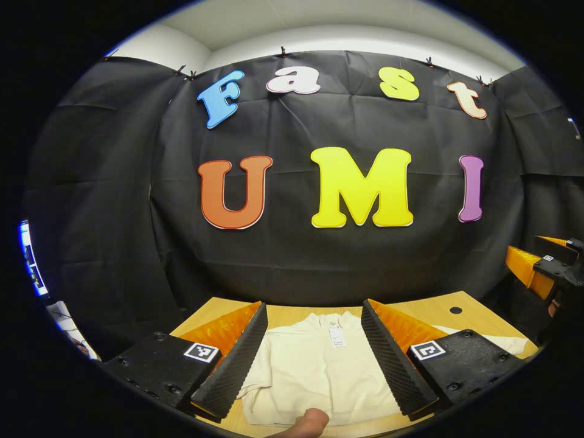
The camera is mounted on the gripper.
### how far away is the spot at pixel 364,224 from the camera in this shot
~0.587 meters.

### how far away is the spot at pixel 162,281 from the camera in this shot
~0.702 meters.

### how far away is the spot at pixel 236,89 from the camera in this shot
~0.660 meters.

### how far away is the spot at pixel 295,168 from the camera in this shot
~0.630 meters.

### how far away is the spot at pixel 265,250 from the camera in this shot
~0.653 meters.

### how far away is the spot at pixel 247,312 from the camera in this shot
~0.122 meters.

